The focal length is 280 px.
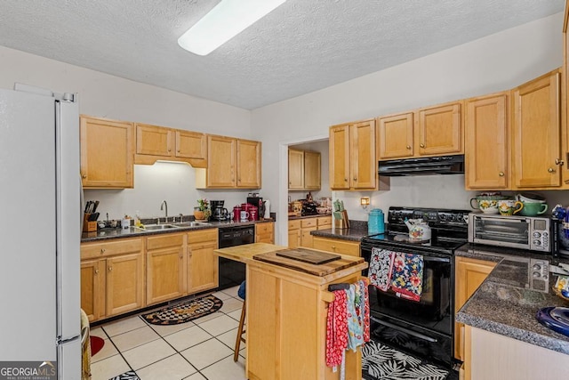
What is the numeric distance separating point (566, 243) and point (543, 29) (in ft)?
5.70

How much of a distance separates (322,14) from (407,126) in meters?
1.32

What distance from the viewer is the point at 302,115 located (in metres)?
4.28

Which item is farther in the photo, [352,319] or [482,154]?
[482,154]

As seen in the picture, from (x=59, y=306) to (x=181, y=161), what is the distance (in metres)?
2.96

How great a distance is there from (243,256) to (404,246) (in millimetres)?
1445

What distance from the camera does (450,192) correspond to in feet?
9.31

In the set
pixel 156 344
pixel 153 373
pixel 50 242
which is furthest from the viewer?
pixel 156 344

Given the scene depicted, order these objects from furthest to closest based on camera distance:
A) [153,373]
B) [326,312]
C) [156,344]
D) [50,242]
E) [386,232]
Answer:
[386,232]
[156,344]
[153,373]
[326,312]
[50,242]

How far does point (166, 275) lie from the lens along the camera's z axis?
3.45 m

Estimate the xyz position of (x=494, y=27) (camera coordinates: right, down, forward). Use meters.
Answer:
(1.84, -1.42, 2.48)

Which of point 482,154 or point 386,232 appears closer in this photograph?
point 482,154

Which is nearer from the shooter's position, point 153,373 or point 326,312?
point 326,312

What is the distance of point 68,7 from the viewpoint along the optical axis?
86.9 inches

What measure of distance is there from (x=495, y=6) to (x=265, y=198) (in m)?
3.64

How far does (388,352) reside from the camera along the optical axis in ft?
8.20

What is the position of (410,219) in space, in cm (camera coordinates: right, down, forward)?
(133, 31, 301)

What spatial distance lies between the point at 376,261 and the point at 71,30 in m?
3.46

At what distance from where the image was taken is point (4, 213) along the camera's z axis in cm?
102

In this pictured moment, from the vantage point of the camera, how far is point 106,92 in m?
3.50

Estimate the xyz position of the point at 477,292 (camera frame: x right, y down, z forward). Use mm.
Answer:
(916, 484, 1343)

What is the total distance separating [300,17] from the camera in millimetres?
2342

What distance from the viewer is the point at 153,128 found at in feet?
11.9
